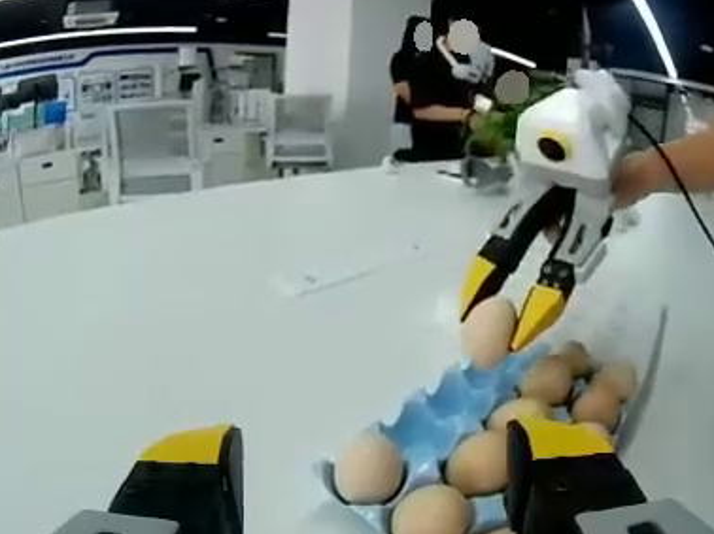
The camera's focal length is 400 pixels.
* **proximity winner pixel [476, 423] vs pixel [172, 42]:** pixel [476, 423]
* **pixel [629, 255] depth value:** 26.1 in
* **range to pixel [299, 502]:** 9.0 in
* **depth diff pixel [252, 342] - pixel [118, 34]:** -176.5 in
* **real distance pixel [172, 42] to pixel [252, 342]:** 271.2 in
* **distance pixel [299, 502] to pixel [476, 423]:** 5.1 in
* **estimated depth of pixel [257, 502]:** 8.8 in
